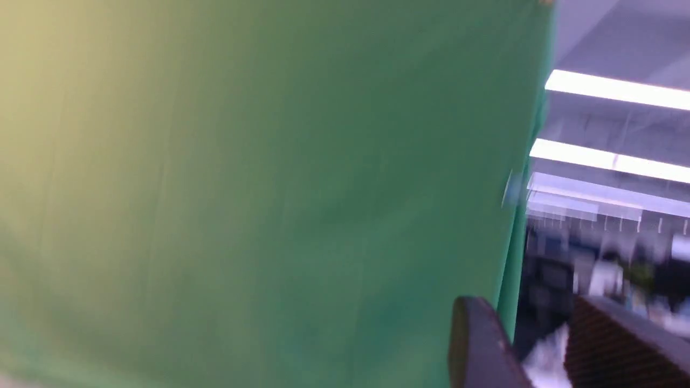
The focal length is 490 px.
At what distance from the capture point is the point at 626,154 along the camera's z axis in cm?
400.3

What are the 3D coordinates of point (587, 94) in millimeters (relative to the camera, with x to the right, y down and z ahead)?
(1919, -899, 4054)

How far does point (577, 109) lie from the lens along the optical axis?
407.5 cm

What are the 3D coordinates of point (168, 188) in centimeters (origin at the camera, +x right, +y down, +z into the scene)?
(-22.4, -1.8, 59.0)

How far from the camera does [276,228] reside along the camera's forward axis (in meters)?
0.57

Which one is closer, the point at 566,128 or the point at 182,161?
the point at 182,161

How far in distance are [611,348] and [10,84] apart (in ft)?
2.36

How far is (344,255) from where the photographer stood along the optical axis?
56.7 centimetres

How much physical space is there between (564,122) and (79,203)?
4128mm

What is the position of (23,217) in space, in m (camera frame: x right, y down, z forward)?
(-0.408, 0.018, 0.604)

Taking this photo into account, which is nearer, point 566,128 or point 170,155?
point 170,155

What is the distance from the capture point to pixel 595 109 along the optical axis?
4.05 meters

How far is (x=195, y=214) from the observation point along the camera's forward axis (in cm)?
58.5

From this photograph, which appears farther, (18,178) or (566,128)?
(566,128)

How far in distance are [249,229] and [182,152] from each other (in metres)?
0.12

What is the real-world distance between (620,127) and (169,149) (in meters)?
4.21

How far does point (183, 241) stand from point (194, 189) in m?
0.06

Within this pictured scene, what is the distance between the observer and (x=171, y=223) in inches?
23.16

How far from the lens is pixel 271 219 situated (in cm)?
57.5

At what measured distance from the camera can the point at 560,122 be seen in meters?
4.11

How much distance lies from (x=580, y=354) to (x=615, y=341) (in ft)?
0.05
